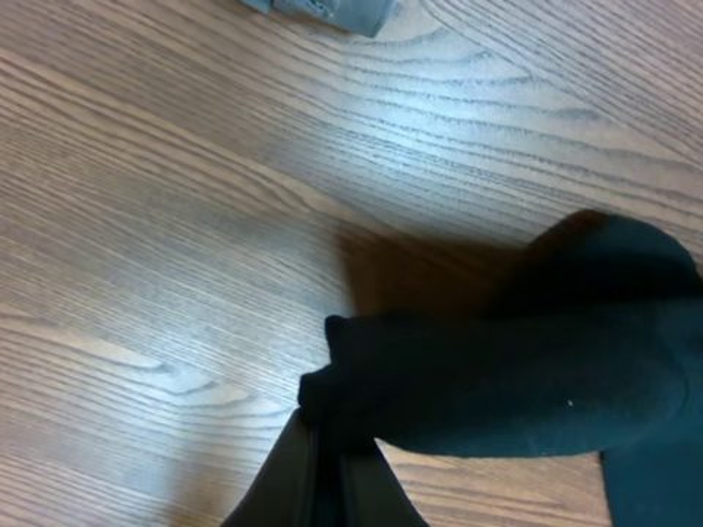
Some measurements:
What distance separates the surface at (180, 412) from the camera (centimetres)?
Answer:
35.6 centimetres
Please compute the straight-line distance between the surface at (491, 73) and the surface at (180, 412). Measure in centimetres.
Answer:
32.4 centimetres
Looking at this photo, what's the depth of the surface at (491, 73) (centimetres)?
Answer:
30.3 centimetres
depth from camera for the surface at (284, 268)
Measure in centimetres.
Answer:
32.9 centimetres
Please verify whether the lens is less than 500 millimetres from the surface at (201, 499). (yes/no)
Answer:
yes
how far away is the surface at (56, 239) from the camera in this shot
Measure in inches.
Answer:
12.1 inches
